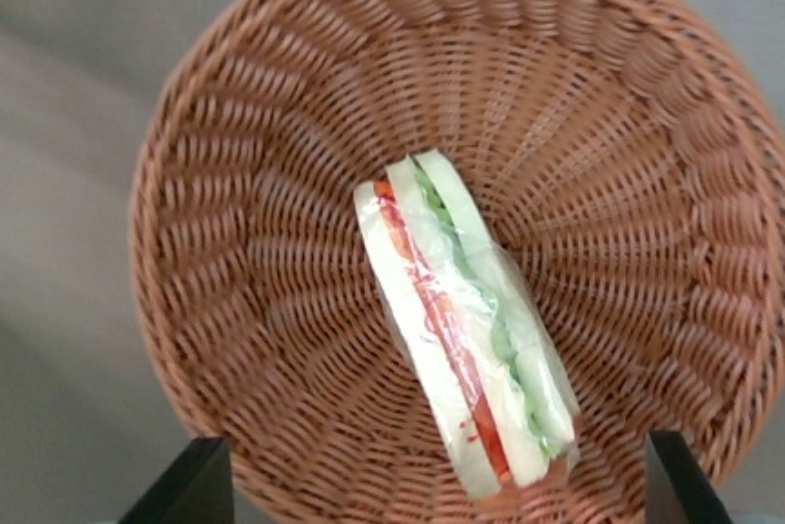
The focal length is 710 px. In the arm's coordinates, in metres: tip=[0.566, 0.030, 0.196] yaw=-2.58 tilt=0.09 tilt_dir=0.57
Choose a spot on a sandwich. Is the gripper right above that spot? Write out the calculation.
Sandwich: at (466, 325)
Where the gripper would land: (480, 265)
Error right in the image ≈ -0.004 m
Error up in the image ≈ -0.019 m
Image right, in the arm's axes = (cos(yaw), sin(yaw)) = (cos(-2.58), sin(-2.58)) = (-0.846, -0.533)
Image up, in the arm's axes = (-sin(yaw), cos(yaw)) = (0.533, -0.846)
Move = error right × image right + error up × image up = -0.004 × (-0.846, -0.533) + (-0.019) × (0.533, -0.846) = (-0.007, 0.018) m
New position = tip + move = (0.566, 0.030) + (-0.007, 0.018) = (0.559, 0.048) m
Length of the move = √((-0.007)² + 0.018²) = 0.019 m
Lined up (within 0.02 m)? 0.019 < 0.02, so yes
